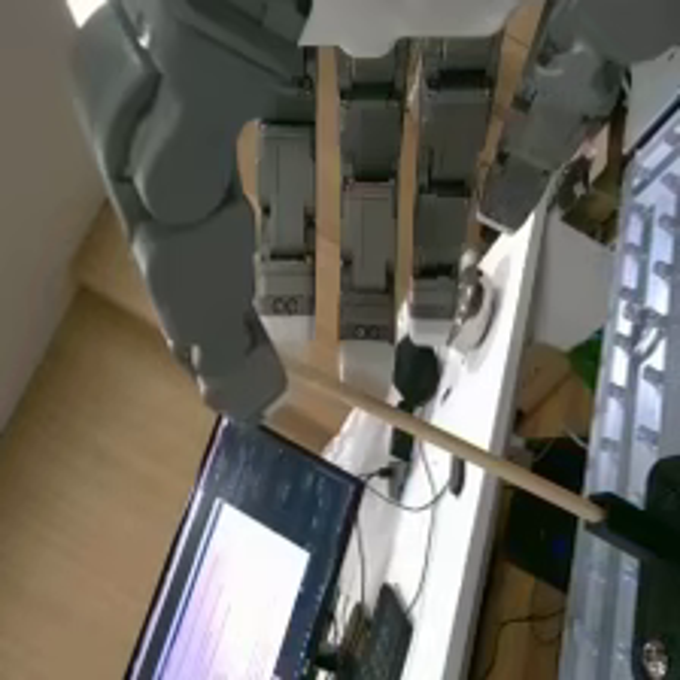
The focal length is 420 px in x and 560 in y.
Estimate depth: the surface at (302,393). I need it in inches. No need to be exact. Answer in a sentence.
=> The depth of the surface at (302,393) is 96 inches.
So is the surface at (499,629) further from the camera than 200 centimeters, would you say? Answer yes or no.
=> No
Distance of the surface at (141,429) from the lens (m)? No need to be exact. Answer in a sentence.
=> The depth of the surface at (141,429) is 2.41 meters.
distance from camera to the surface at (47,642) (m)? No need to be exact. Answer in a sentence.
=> Relative to the camera, the surface at (47,642) sits at a depth of 2.15 meters.
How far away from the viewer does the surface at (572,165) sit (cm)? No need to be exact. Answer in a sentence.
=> The distance between the lens and the surface at (572,165) is 183 centimeters.
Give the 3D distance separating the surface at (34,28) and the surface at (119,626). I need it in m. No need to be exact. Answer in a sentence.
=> Measured in 3D, the distance from the surface at (34,28) to the surface at (119,626) is 2.18 meters.
